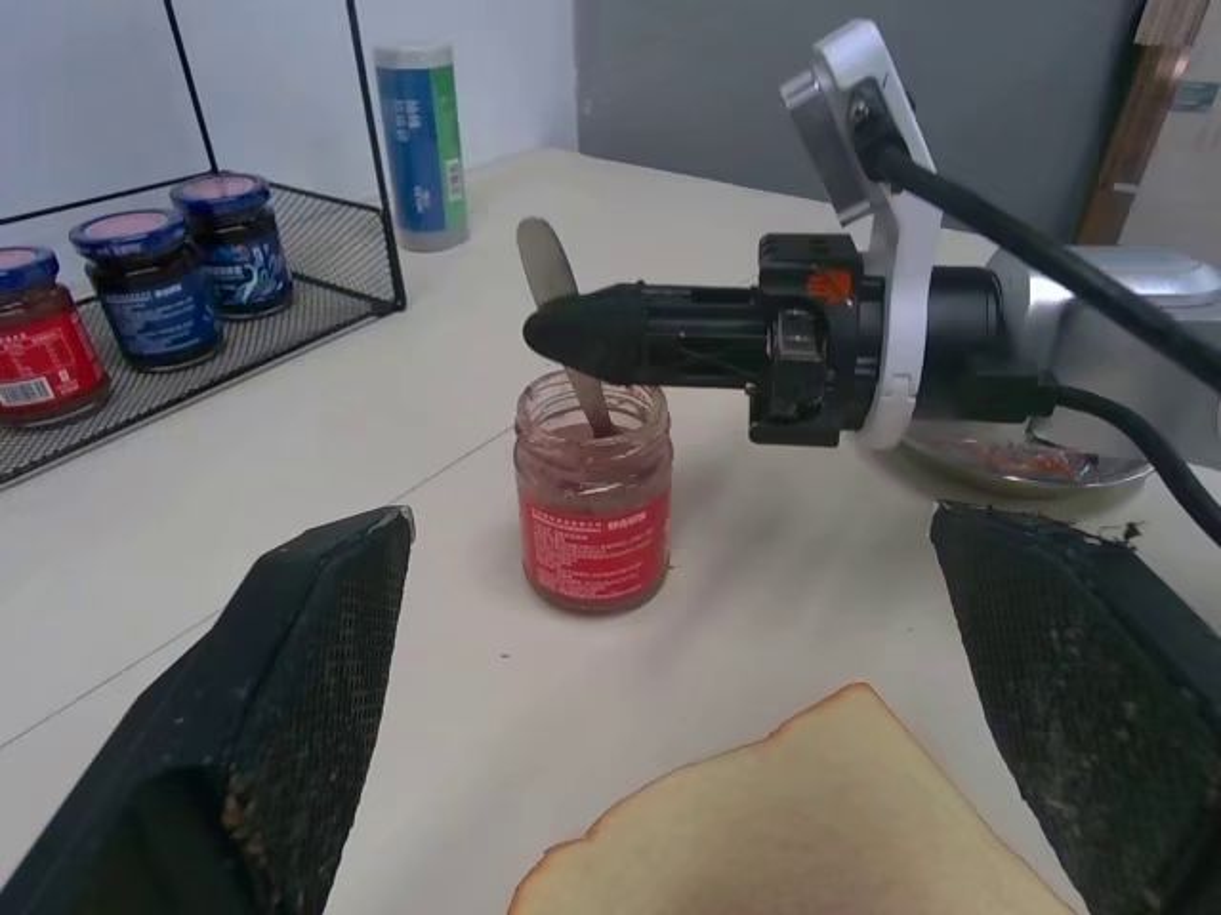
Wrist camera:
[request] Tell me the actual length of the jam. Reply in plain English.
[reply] Somewhere around 8.7 centimeters.
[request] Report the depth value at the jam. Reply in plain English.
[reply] Around 24.5 centimeters.
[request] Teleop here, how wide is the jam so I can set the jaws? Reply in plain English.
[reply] 5.3 centimeters wide.
